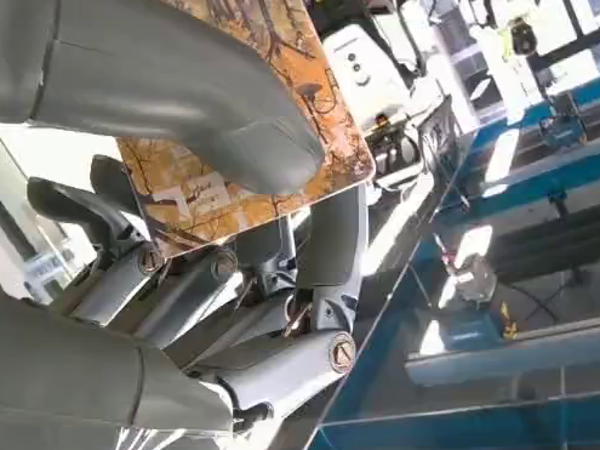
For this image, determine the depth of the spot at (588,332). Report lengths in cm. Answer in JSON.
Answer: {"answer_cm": 202}
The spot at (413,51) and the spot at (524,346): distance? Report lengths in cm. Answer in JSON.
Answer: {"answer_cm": 129}
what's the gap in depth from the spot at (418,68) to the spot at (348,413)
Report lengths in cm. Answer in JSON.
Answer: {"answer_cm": 38}
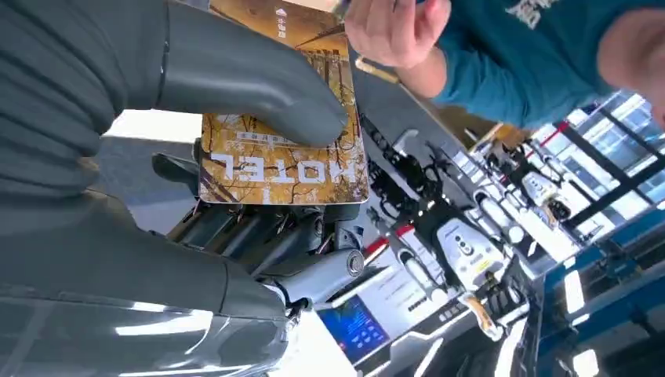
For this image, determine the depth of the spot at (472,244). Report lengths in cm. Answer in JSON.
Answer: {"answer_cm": 188}
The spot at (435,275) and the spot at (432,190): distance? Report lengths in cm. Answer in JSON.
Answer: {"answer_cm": 51}
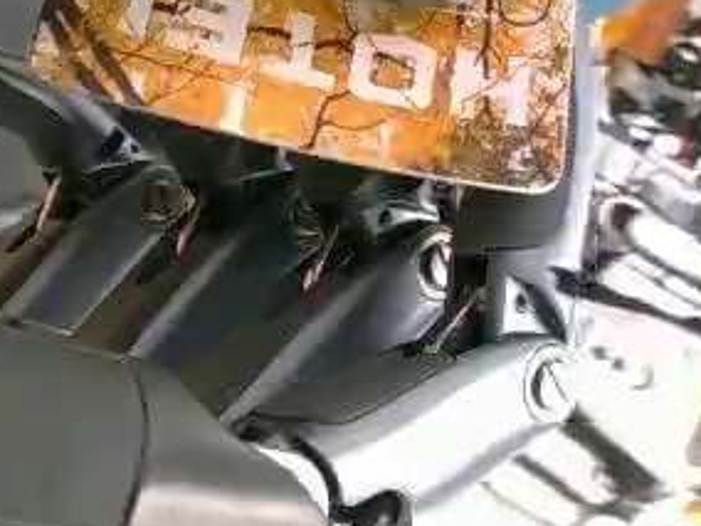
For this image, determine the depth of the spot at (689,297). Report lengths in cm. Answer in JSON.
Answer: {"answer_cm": 217}
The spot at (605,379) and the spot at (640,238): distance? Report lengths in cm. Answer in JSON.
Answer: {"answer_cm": 33}
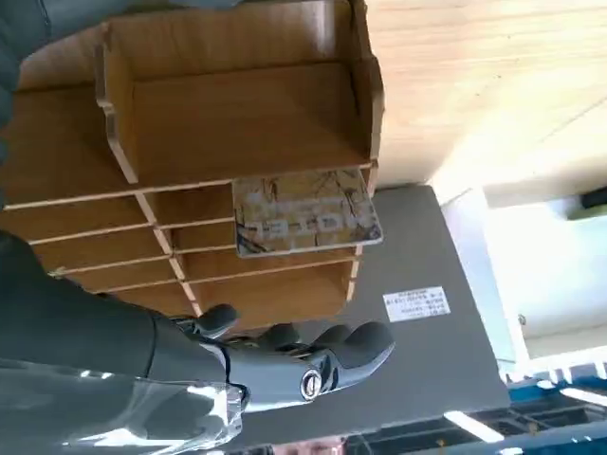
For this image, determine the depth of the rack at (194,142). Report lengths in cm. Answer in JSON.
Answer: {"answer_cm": 16}
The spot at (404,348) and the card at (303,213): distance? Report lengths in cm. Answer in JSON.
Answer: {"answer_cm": 29}
